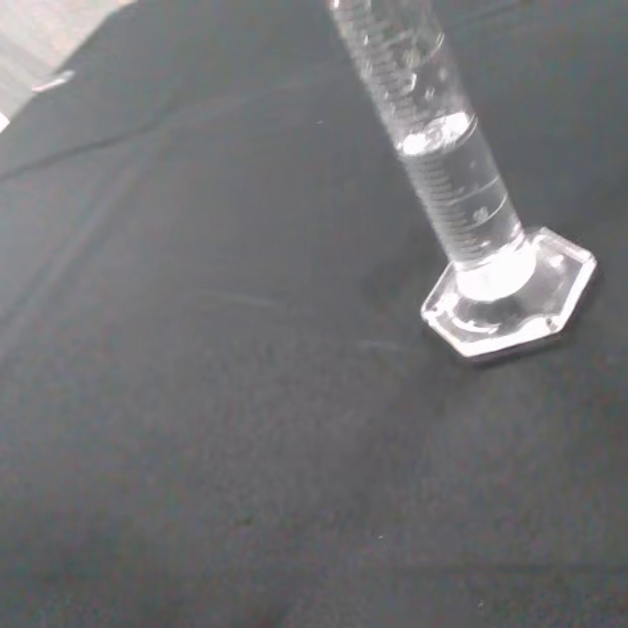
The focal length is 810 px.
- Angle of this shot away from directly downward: 56 deg
